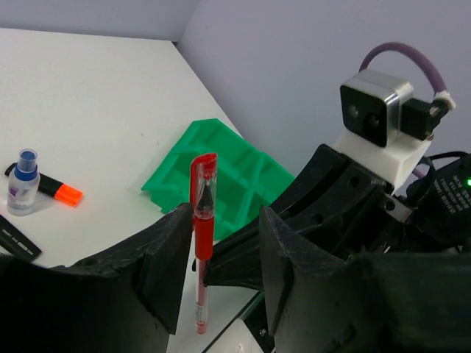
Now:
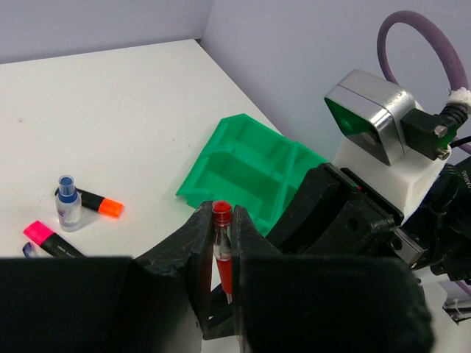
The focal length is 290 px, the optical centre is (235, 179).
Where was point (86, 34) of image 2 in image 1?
[60, 12]
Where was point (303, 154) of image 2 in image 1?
[269, 165]
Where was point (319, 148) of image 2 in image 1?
[282, 163]
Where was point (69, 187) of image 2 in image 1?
[30, 162]
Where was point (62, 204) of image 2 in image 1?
[18, 181]
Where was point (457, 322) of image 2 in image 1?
hidden
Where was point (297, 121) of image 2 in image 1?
[264, 135]
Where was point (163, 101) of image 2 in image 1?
[135, 95]
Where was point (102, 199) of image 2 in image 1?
[60, 185]
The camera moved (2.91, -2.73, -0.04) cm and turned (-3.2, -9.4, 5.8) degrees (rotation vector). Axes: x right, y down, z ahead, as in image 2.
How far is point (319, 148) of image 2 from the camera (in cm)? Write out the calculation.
Same point in image 1: (282, 163)
Lens distortion: small
Without the rotation = (282, 163) rotated by (3.2, 9.4, -5.8) degrees = (330, 138)
Disparity in x = 330 - 319 = 11 px
Pixels from centre = 330 - 235 = 95 px
Depth = (focal length · move right - pixels from centre · move ahead) / disparity = (290 · 2.91 - 95 · (-0.04)) / 11 = (843.9 - (-3.8)) / 11 = 847.7 / 11 = 77.1 cm
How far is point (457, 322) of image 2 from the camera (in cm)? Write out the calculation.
Same point in image 1: hidden, so can't triangulate
Depth ≈ 66.4 cm
